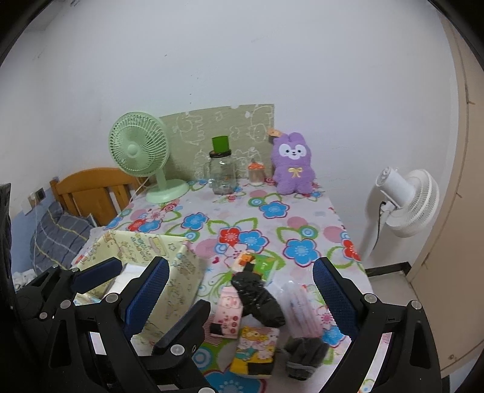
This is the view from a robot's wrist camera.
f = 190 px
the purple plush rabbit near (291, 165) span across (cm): 13
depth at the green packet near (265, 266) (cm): 31
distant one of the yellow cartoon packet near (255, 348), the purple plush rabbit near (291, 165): purple plush rabbit
